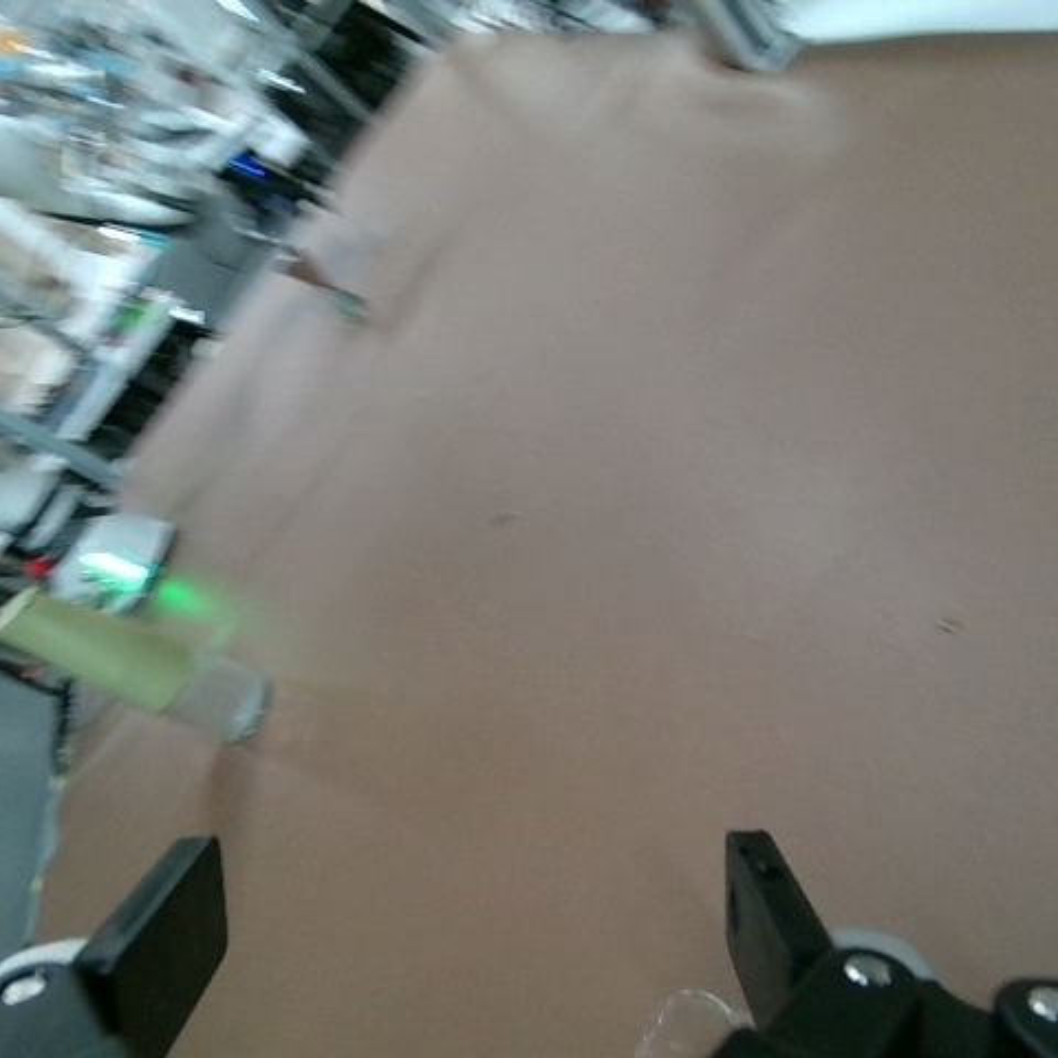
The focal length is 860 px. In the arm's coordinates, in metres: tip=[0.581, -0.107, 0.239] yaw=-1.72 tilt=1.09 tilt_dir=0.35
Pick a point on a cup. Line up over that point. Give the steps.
Cup: pixel (688, 1023)
Going straight down, the gripper lands: below the picture
Error right in the picture ~ -0.122 m
Error up in the picture ~ 0.035 m
Picture right, in the arm's axes = (cos(yaw), sin(yaw)) = (cos(-1.72), sin(-1.72)) = (-0.149, -0.989)
Picture up, in the arm's axes = (-sin(yaw), cos(yaw)) = (0.989, -0.149)
Move = error right * picture right + error up * picture up = -0.122 * (-0.149, -0.989) + 0.035 * (0.989, -0.149) = (0.053, 0.115) m
Goal = tip + move = (0.581, -0.107) + (0.053, 0.115) = (0.634, 0.008) m
Length of the move = sqrt(0.053**2 + 0.115**2) = 0.127 m
Already lined up (within 0.02 m)? 0.127 >= 0.02, so no
